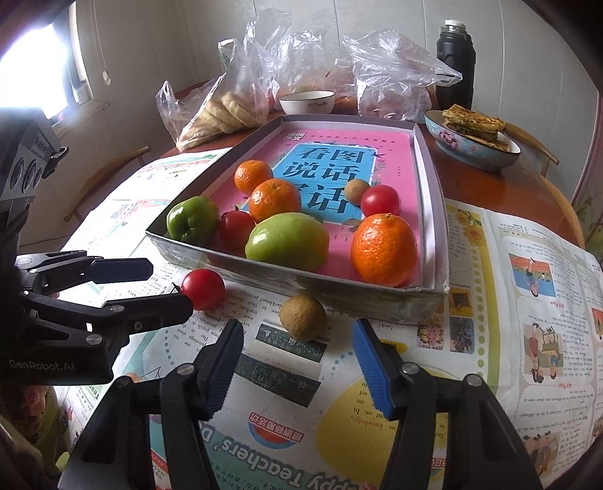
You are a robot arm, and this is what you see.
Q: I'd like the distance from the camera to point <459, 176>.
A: 238 millimeters
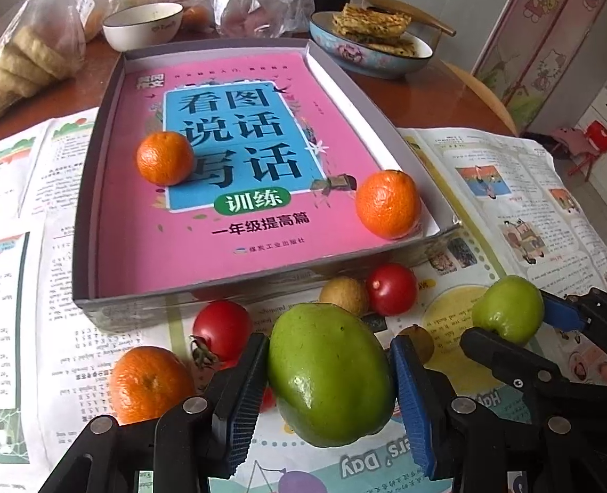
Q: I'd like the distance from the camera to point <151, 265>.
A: 176 millimeters
